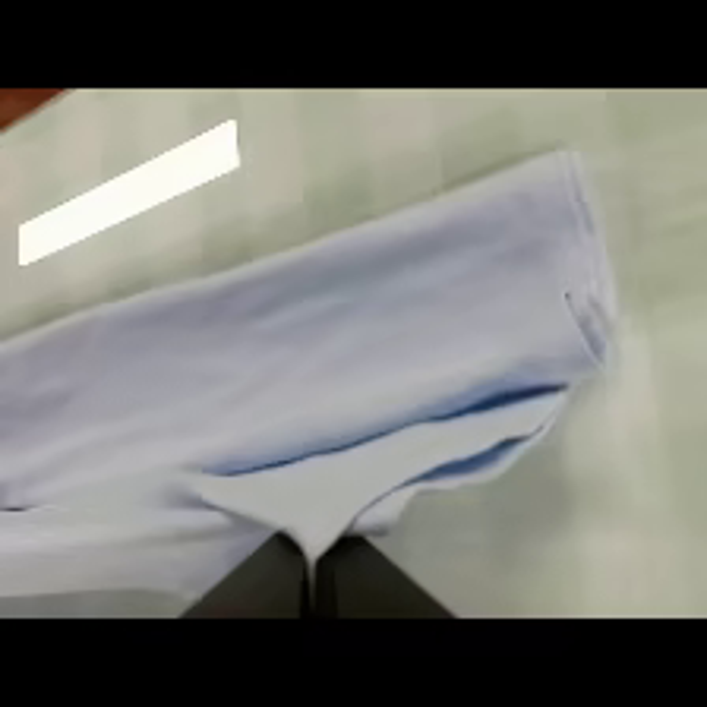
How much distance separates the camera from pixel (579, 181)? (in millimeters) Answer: 326 millimetres
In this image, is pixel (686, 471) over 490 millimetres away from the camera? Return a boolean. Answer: false
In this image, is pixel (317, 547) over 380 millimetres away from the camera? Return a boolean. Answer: false
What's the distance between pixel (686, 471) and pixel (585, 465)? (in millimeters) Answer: 39 millimetres
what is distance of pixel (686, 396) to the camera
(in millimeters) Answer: 297 millimetres
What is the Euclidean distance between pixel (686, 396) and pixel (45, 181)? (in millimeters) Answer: 449 millimetres
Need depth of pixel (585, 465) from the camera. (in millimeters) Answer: 314 millimetres
